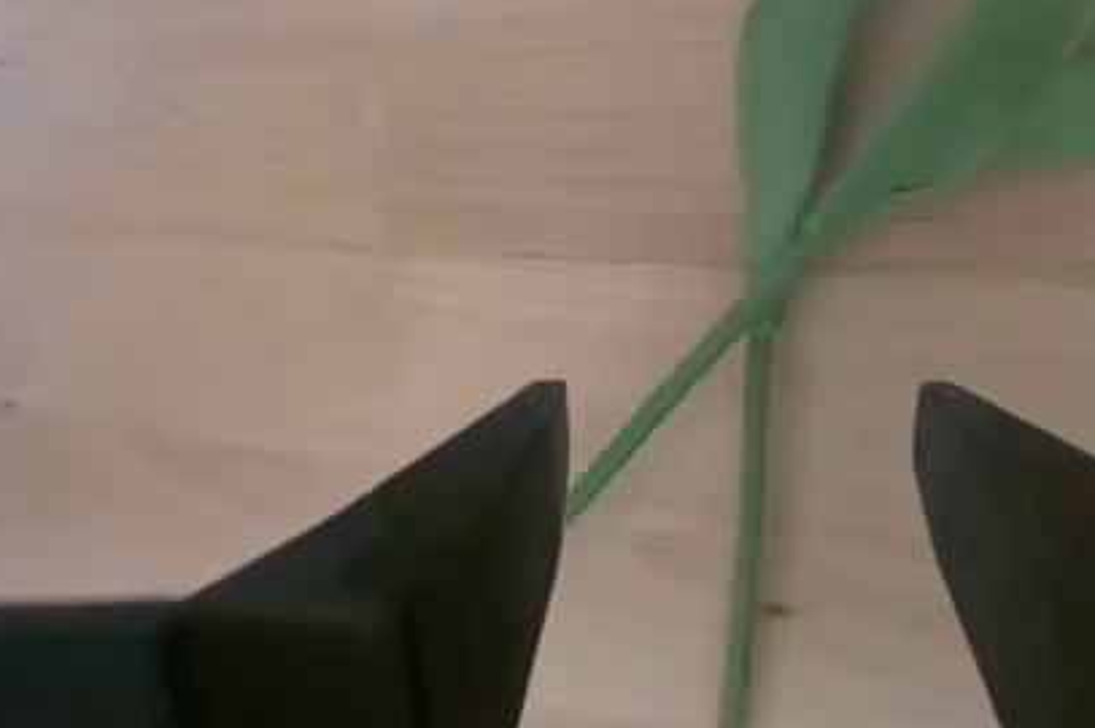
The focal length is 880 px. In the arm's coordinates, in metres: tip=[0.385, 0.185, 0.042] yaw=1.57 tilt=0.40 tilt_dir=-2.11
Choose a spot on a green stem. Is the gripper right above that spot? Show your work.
Green stem: pixel (761, 343)
Going straight down, the gripper lands at: (828, 328)
Offset right in the image ~ -0.012 m
Offset up in the image ~ -0.004 m
Image right, in the arm's axes = (cos(yaw), sin(yaw)) = (cos(1.57), sin(1.57)) = (0.001, 1.000)
Image up, in the arm's axes = (-sin(yaw), cos(yaw)) = (-1.000, 0.001)
Move = offset right * image right + offset up * image up = -0.012 * (0.001, 1.000) + (-0.004) * (-1.000, 0.001) = (0.004, -0.012) m
Goal = tip + move = (0.385, 0.185) + (0.004, -0.012) = (0.389, 0.173) m
Distance to move = sqrt(0.004**2 + (-0.012)**2) = 0.013 m
Lined up (within 0.02 m)? 0.013 < 0.02, so yes
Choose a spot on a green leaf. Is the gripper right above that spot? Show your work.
Green leaf: pixel (810, 9)
Going straight down, the gripper lands at: (828, 328)
Offset right in the image ~ -0.005 m
Offset up in the image ~ 0.055 m
Image right, in the arm's axes = (cos(yaw), sin(yaw)) = (cos(1.57), sin(1.57)) = (0.001, 1.000)
Image up, in the arm's axes = (-sin(yaw), cos(yaw)) = (-1.000, 0.001)
Move = offset right * image right + offset up * image up = -0.005 * (0.001, 1.000) + 0.055 * (-1.000, 0.001) = (-0.055, -0.005) m
Goal = tip + move = (0.385, 0.185) + (-0.055, -0.005) = (0.330, 0.180) m
Distance to move = sqrt((-0.055)**2 + (-0.005)**2) = 0.055 m
Lined up (within 0.02 m)? 0.055 >= 0.02, so no
